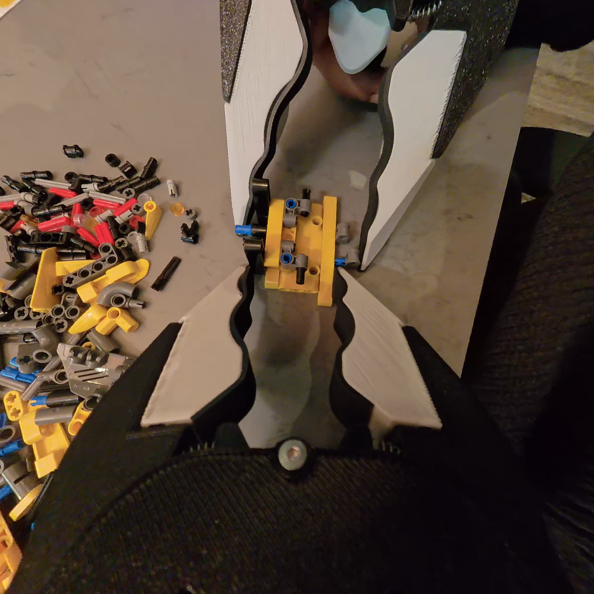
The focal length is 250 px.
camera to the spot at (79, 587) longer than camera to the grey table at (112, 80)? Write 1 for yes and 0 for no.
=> 0
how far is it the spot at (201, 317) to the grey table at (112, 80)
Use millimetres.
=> Roughly 210 mm in a straight line.
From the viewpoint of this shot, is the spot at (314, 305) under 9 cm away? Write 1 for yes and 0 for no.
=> 0
